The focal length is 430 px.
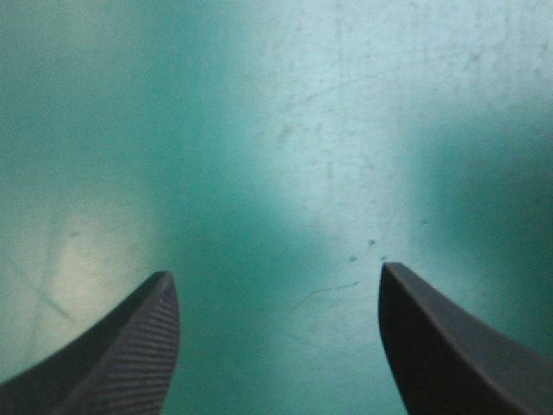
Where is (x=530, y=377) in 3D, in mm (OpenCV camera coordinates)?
(39, 29, 66)

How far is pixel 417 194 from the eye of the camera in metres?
0.23

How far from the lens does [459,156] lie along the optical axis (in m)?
0.23

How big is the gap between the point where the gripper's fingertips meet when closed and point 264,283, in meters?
0.12

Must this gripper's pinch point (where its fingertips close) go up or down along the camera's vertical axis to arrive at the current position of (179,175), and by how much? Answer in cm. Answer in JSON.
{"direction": "up", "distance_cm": 3.7}

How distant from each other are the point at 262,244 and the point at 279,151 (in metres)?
0.05

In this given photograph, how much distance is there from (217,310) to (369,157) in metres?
0.12

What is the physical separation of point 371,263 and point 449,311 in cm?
14.7

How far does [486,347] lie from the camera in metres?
0.08

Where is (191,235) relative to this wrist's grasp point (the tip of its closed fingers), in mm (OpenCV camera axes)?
(-46, -5, 110)

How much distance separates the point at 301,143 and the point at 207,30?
7.7 centimetres

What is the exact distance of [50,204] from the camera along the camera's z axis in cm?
22.8

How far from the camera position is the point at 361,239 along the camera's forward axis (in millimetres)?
234

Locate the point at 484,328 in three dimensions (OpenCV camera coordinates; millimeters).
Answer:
(40, 28, 83)

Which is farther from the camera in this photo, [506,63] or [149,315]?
[506,63]

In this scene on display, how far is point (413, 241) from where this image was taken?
233 mm

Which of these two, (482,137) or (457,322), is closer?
(457,322)

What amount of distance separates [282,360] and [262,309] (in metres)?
0.03

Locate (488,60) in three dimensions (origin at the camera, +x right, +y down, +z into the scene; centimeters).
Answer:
(11.2, -6.6, 22.5)

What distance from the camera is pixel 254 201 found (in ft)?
0.76

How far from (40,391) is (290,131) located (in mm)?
182

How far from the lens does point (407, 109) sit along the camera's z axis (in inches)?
9.01

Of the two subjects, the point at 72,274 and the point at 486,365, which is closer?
the point at 486,365

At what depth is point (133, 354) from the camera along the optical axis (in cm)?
8.6

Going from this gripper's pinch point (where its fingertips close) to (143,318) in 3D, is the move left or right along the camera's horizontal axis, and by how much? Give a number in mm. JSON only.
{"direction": "left", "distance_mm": 29}
